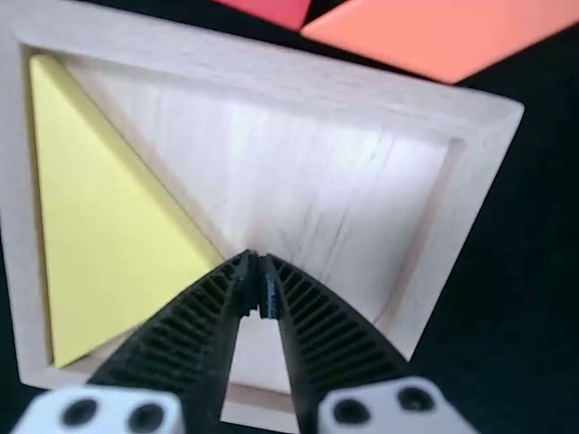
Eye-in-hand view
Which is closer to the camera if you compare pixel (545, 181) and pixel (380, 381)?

pixel (380, 381)

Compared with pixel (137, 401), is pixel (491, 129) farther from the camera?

yes

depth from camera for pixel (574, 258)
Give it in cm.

13.2 centimetres

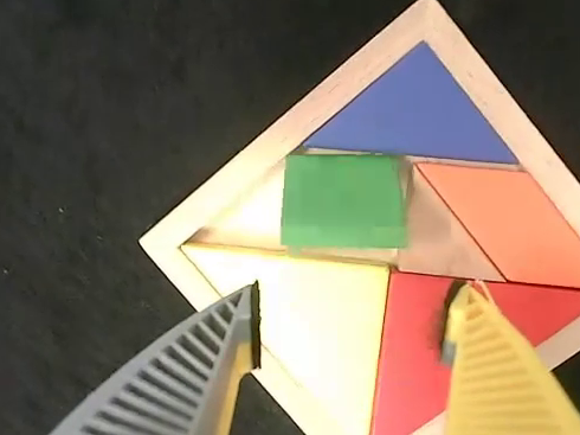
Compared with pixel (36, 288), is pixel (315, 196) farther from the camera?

no

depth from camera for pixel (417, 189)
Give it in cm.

16.9 centimetres

